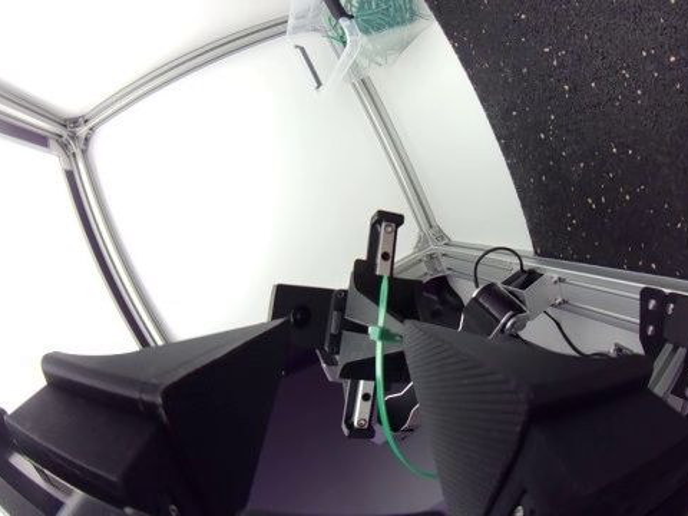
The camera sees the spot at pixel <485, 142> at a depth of 0.484 meters.
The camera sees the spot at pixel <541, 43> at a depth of 0.266 meters.
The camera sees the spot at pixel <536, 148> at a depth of 0.372 meters.
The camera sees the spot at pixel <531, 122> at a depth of 0.356 meters.
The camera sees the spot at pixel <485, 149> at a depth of 0.493 meters.
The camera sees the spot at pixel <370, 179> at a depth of 0.803 meters.
